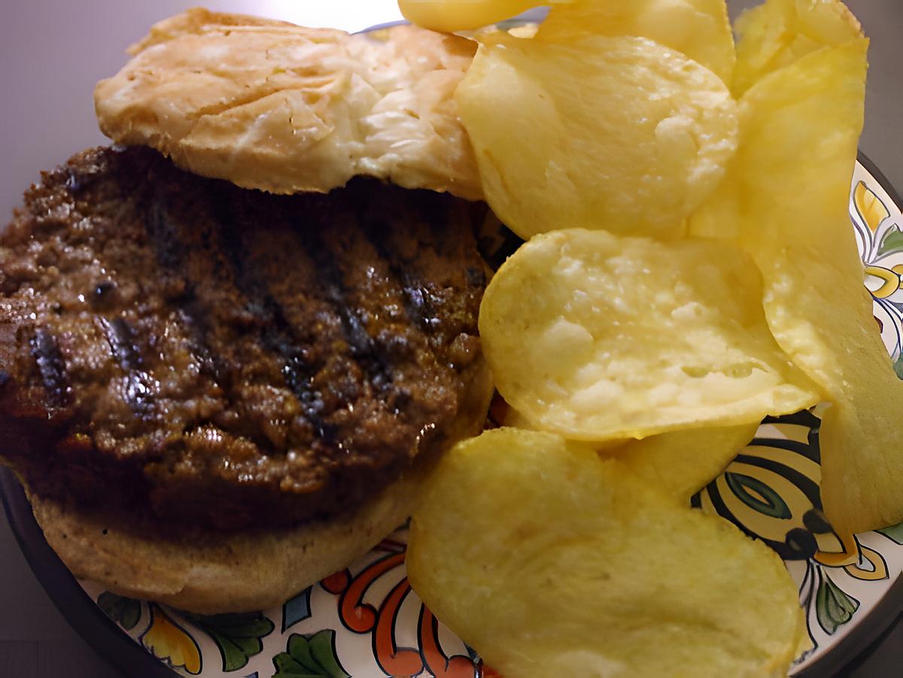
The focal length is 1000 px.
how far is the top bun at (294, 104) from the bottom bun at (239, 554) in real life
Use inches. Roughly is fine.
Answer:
Looks like 4 in.
